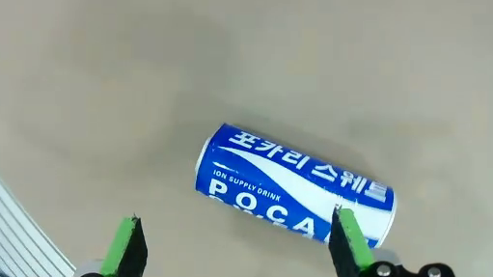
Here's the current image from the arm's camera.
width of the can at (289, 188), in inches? About 2 inches.
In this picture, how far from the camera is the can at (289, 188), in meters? About 0.21 meters.
